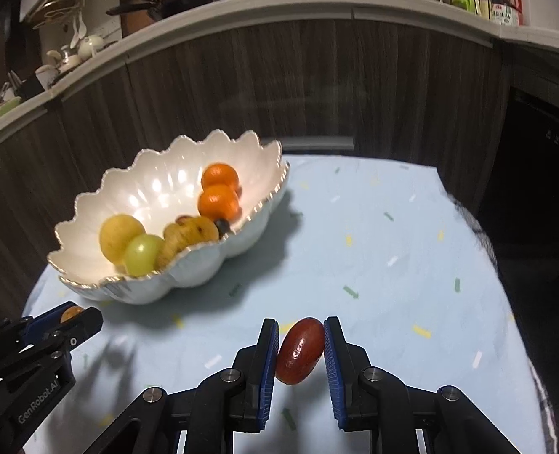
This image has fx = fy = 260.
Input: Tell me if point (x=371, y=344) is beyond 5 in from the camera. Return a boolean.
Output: True
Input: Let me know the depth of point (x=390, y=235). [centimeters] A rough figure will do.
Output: 24 cm
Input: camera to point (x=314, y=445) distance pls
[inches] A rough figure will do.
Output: 4 in
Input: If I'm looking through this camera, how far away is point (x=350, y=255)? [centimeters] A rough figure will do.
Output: 23 cm
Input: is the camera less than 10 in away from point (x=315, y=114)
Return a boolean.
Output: False
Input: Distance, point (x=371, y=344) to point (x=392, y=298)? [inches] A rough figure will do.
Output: 2 in
